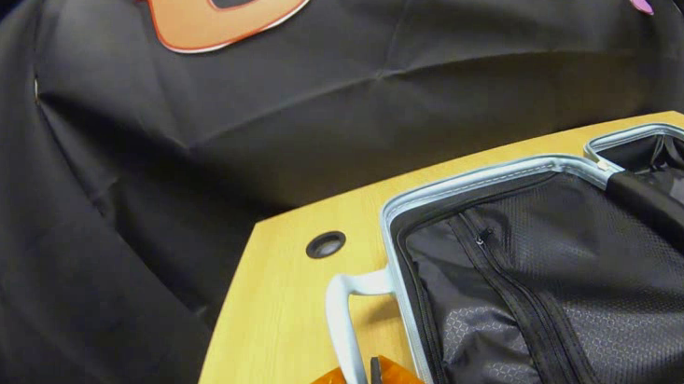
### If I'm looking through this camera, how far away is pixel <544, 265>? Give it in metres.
0.160 m

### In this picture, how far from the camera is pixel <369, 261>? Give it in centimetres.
27.4 cm

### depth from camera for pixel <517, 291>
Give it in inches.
5.7 in

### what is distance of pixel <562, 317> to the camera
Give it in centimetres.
11.6 cm

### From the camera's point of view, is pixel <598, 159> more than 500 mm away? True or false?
False

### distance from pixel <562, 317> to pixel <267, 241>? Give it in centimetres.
35.1 cm

